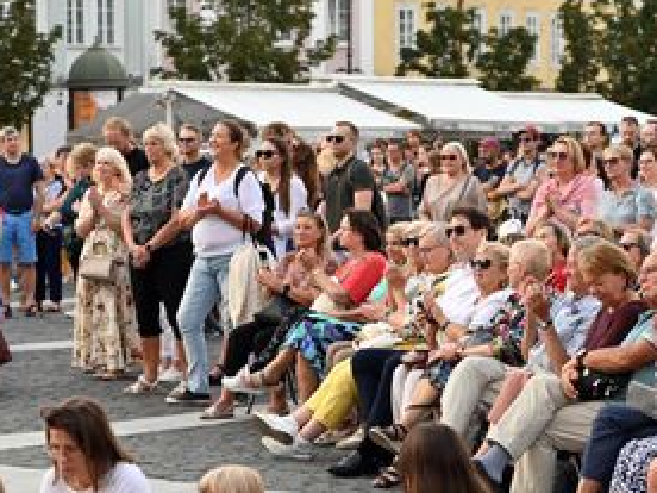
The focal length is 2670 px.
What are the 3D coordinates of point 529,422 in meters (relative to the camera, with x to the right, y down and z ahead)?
(0.91, 0.79, 12.02)

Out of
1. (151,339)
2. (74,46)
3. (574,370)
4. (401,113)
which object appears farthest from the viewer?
(74,46)

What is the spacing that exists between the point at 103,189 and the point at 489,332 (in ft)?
21.0

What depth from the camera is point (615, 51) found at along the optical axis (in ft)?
248

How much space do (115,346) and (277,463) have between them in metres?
5.11

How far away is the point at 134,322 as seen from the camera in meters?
19.9

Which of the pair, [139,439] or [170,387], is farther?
[170,387]

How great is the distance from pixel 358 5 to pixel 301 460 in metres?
59.9

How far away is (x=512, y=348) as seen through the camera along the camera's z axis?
1333 cm

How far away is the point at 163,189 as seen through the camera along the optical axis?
18.6 metres

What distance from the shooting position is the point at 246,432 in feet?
54.3

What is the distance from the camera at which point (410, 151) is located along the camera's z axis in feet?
110

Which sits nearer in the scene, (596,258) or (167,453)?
(596,258)

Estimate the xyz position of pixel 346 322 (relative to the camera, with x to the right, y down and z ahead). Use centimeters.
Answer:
(11, 45, 1584)

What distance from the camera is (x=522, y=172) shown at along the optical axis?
2680 cm

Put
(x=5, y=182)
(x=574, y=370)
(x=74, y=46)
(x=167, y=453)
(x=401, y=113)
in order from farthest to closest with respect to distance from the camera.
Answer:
(x=74, y=46) > (x=401, y=113) > (x=5, y=182) > (x=167, y=453) > (x=574, y=370)

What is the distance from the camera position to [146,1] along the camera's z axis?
223ft

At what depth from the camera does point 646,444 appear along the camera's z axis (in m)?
10.9

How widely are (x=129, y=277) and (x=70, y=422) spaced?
32.4 feet

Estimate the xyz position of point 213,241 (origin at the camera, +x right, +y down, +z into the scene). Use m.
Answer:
(-0.77, -0.03, 17.78)

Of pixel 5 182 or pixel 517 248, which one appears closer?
pixel 517 248

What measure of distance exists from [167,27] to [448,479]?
5993 centimetres

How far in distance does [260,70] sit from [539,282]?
48182 millimetres
